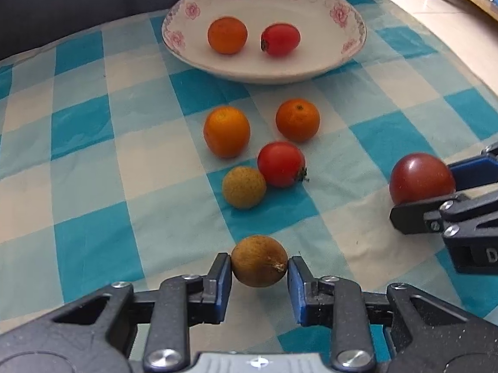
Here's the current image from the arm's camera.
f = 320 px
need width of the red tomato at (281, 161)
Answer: 28 millimetres.
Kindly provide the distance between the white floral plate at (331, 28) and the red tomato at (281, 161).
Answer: 175 millimetres.
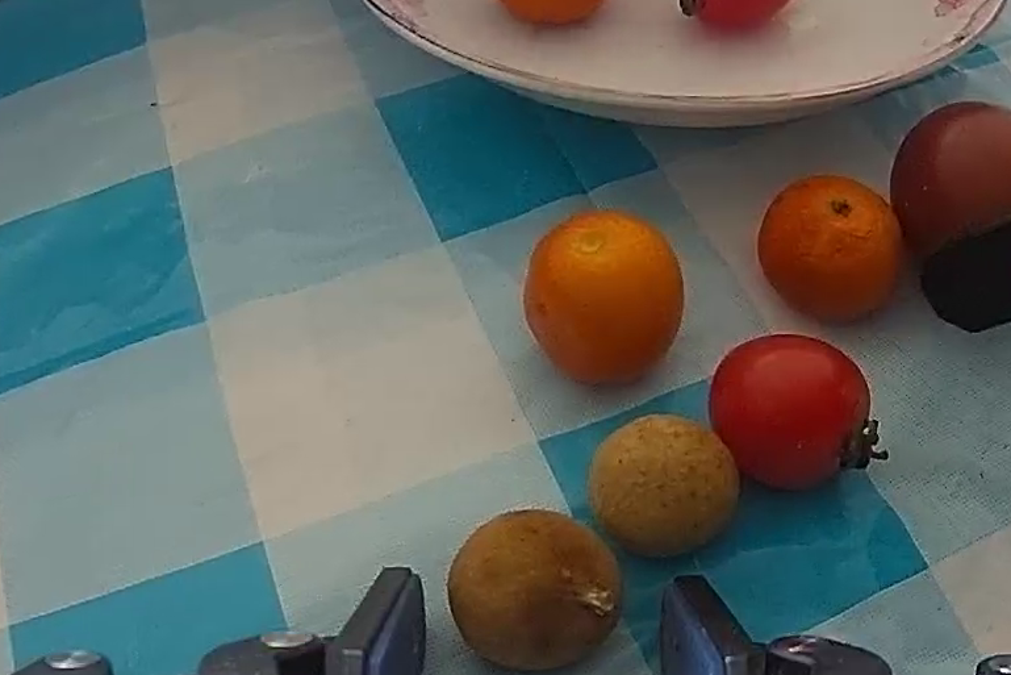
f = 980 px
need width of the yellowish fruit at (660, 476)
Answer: 26 millimetres.
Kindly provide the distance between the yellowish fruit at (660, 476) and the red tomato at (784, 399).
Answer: 26 millimetres.
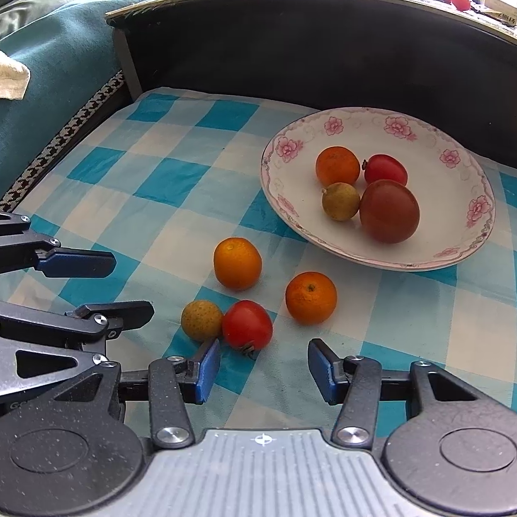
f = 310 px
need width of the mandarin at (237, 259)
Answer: 29 millimetres.
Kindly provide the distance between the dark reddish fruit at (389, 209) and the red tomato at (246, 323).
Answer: 110 millimetres.
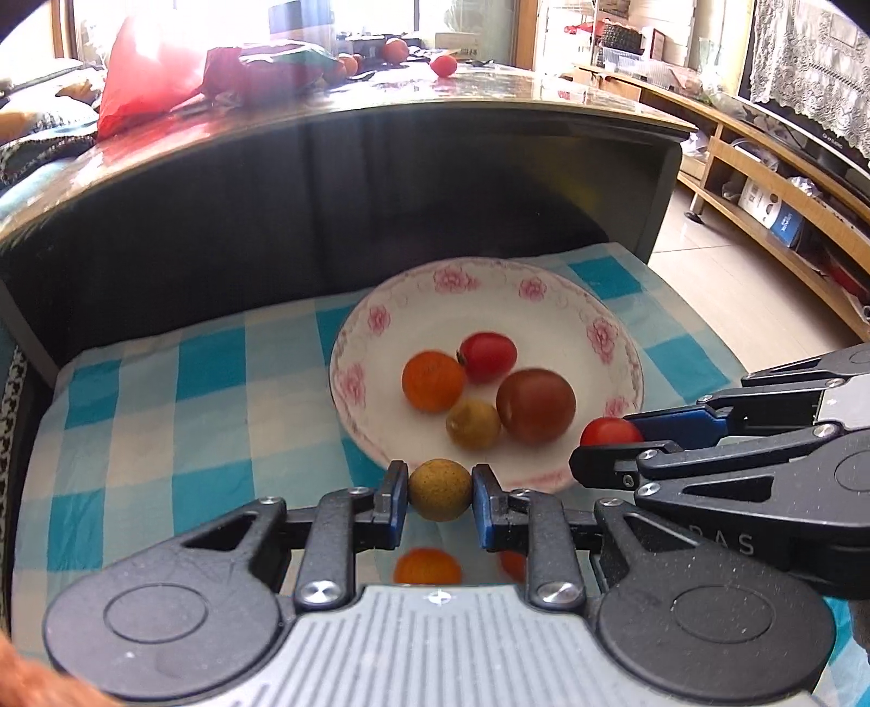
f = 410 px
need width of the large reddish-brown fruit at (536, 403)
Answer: 40 millimetres.
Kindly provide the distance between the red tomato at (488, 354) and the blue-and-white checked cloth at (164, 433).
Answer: 214 millimetres.
